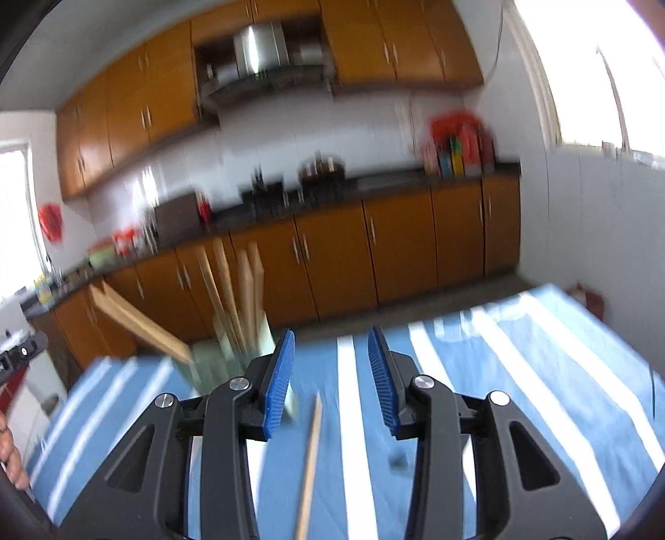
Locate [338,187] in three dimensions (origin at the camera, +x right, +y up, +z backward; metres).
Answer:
(0.043, 0.542, -1.630)

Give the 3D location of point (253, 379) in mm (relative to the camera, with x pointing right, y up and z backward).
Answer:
(-29, -40, -84)

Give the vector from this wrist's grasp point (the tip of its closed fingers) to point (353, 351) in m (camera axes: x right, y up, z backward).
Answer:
(0.036, -0.110, -0.312)

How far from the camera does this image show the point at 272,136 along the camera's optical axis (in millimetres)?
1692

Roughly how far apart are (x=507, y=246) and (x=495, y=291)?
0.34 metres

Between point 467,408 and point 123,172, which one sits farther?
point 123,172

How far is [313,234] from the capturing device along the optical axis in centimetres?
140.5

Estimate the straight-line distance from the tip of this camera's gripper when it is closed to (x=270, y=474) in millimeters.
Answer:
253

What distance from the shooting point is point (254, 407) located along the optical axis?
71mm

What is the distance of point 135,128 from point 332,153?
1509 mm

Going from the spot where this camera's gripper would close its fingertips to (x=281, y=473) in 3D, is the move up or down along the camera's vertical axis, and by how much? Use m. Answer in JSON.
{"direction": "down", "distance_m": 0.213}

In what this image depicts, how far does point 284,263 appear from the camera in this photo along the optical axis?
144.9cm

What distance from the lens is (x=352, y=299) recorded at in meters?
1.57

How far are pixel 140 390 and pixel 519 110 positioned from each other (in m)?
2.22

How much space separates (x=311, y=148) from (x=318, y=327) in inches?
50.35

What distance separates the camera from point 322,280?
4.945 feet

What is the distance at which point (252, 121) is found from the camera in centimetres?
163.6

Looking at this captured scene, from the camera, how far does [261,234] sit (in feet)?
4.52

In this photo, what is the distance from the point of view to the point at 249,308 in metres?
0.21

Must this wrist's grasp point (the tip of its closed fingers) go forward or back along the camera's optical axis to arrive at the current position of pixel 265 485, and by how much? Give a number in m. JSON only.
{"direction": "forward", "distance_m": 0.090}

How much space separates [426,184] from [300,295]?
994mm

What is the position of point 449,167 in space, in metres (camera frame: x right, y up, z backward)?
(0.878, 0.765, -1.675)

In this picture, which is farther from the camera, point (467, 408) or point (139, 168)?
point (139, 168)

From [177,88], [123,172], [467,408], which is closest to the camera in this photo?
[467,408]

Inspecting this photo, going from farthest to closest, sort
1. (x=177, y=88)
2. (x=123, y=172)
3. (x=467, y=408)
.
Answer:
(x=123, y=172)
(x=177, y=88)
(x=467, y=408)

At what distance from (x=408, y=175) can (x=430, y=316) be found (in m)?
1.10
